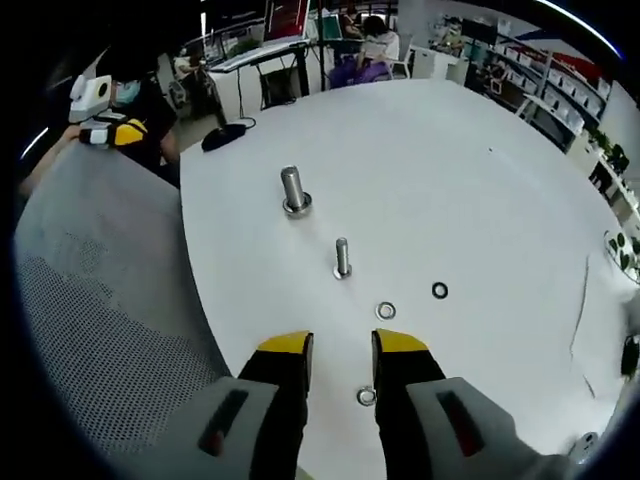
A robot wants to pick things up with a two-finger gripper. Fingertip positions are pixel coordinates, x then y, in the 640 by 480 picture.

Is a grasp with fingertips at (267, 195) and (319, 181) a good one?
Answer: Yes

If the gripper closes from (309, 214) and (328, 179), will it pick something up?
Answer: No

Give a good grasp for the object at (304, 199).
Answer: [[276, 186], [312, 195]]

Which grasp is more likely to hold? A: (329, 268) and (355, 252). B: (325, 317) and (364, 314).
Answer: A

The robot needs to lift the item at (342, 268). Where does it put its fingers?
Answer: [[325, 261], [359, 257]]

